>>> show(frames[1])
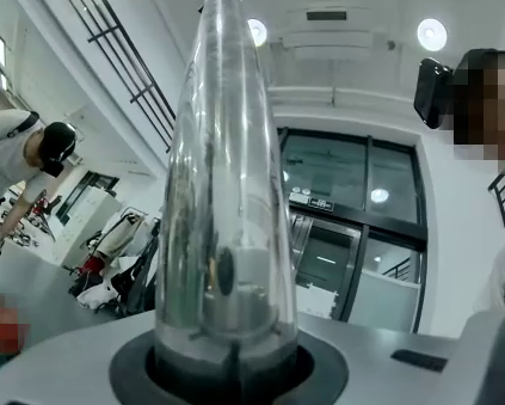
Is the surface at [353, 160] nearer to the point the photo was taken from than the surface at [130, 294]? no
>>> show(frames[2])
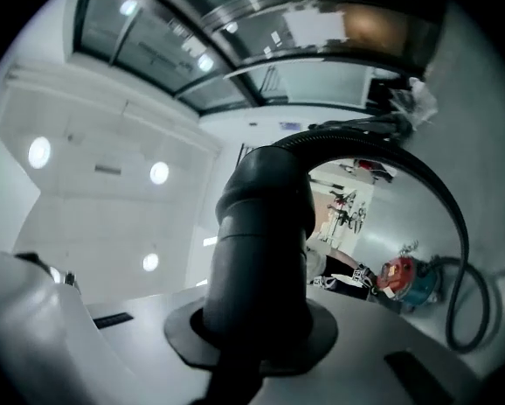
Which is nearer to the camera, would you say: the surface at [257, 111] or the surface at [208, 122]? the surface at [257, 111]
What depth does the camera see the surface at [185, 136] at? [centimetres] 345 cm
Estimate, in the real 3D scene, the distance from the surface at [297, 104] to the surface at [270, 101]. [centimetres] 59 cm
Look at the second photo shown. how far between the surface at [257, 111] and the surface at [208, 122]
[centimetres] 146 cm
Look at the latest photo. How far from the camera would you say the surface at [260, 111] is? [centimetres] 248 cm
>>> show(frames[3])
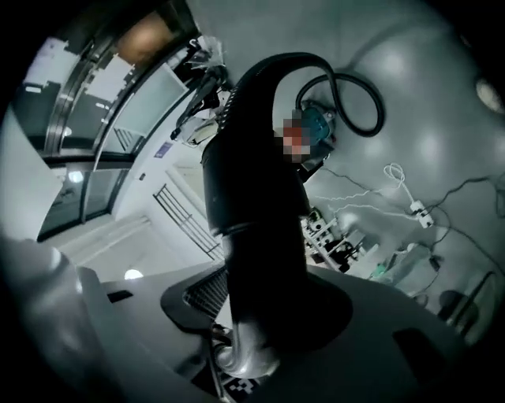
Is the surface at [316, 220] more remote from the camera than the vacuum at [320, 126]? yes
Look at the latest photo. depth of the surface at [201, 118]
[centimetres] 186 cm
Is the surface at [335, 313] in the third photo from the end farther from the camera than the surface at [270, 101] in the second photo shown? no
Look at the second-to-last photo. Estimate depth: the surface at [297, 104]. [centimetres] 213 cm
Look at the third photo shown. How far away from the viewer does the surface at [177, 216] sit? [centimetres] 351 cm
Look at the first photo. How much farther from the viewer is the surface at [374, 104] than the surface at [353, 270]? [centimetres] 91 cm
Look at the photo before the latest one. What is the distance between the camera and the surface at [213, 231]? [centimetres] 436 cm
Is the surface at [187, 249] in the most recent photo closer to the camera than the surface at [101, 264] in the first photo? no
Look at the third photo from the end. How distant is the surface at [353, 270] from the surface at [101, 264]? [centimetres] 376 cm
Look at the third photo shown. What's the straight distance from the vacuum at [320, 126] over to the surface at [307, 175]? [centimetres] 70 cm
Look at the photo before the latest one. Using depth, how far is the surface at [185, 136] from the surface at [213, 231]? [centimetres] 313 cm
